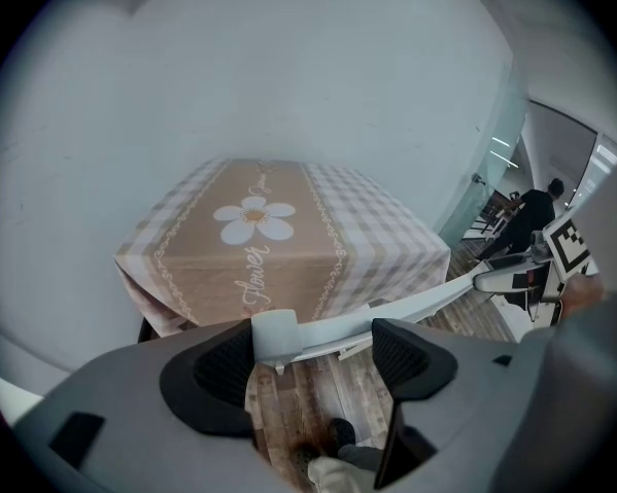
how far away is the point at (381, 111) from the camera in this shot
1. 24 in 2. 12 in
1
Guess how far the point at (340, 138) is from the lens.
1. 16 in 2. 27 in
2
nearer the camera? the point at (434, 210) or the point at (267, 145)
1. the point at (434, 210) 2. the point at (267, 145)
2
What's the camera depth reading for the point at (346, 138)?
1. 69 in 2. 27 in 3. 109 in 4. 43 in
2
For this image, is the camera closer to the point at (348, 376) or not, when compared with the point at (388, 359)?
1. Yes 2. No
2
